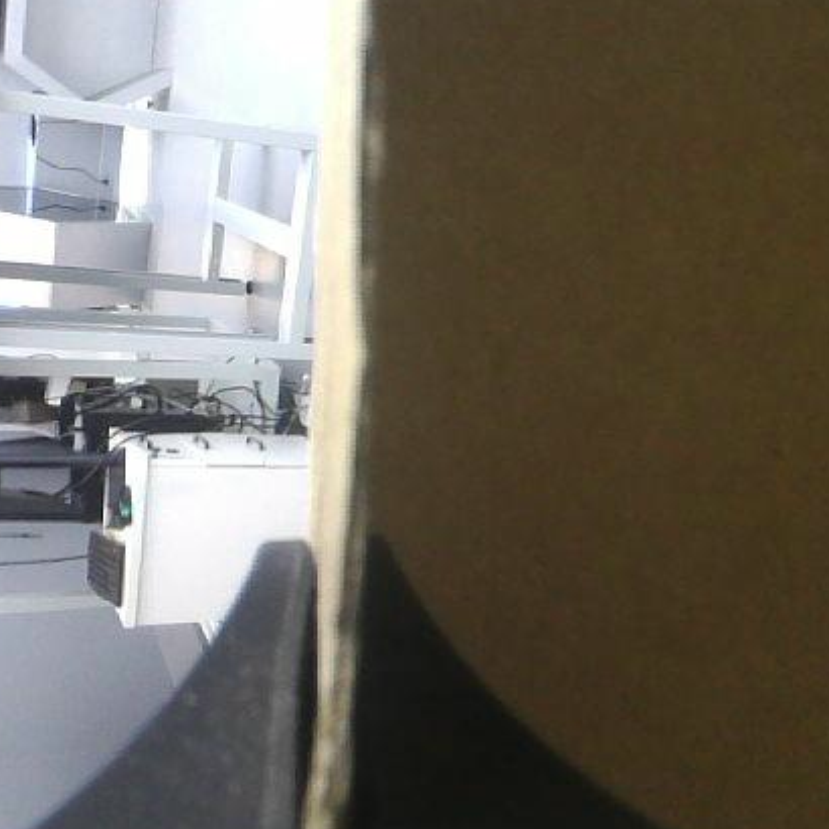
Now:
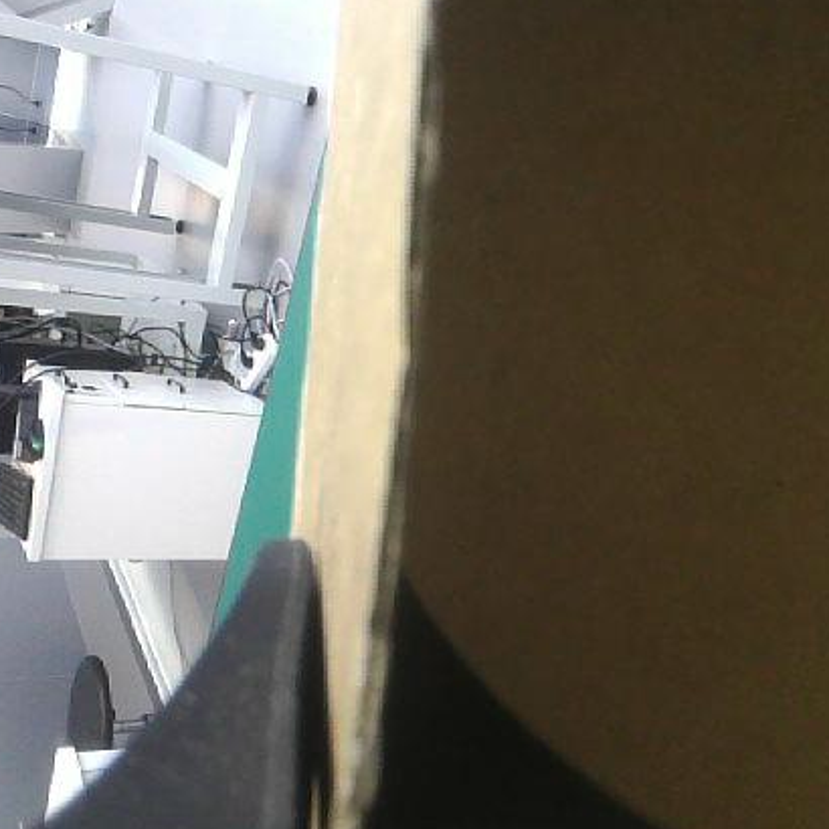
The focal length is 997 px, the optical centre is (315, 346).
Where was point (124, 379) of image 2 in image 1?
[205, 440]
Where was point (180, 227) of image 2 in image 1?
[250, 288]
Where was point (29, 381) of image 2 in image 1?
[114, 448]
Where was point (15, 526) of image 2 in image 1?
[109, 594]
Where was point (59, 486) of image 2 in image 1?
[149, 551]
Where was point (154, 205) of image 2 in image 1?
[223, 268]
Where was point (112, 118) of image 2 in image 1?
[177, 189]
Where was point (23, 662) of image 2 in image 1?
[125, 730]
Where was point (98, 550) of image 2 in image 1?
[190, 613]
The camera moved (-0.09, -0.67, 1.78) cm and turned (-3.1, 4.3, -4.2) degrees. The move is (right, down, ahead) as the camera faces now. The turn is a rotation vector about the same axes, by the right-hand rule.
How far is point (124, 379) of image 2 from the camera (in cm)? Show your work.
Match in image 1: (205, 440)
Lens distortion: small
With the camera's turn undone = (205, 440) rotated by (3.1, -4.3, 4.2) degrees = (124, 375)
Shift in y = 375 - 379 = -4 px, too small to triangulate
Depth ≈ 254.3 cm
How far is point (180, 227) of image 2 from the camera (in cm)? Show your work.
Match in image 1: (250, 288)
Lens distortion: small
With the camera's turn undone = (250, 288) rotated by (3.1, -4.3, 4.2) degrees = (180, 226)
Shift in y = 226 - 227 = -1 px, too small to triangulate
Depth ≈ 331.8 cm
